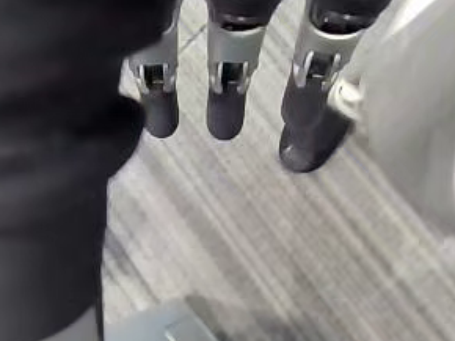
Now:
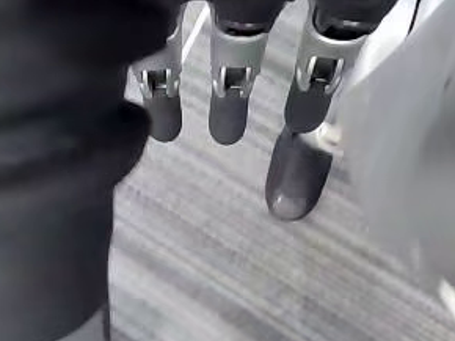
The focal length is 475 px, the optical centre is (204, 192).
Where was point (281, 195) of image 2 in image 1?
[292, 145]
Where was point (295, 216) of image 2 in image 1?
[302, 168]
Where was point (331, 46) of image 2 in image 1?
on the gripper
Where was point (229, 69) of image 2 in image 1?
on the gripper
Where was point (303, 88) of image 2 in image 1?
on the gripper
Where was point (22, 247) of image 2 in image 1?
on the gripper
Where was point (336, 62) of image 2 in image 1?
on the gripper
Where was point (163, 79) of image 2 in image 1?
on the gripper
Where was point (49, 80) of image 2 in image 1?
on the gripper
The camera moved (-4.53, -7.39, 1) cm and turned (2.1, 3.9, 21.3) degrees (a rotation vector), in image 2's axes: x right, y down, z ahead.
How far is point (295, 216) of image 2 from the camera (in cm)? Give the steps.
Match in image 1: (302, 168)
Lens distortion: small
Without the rotation = (302, 168) rotated by (-2.1, -3.9, -21.3) degrees = (257, 158)
Disparity in y = 158 − 216 = -58 px
Pixels from centre = 158 − 192 = -34 px
Depth = (focal length × move down − pixels from centre × move ahead) / disparity = (475 × (-7.39) − (-34) × 1) / (-58) = (-3510.25 − (-34)) / (-58) = -3476.25 / (-58) = 59.9 cm
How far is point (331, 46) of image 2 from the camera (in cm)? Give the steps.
Match in image 1: it moves with the camera, so can't triangulate
Estimated depth ≈ 14.6 cm
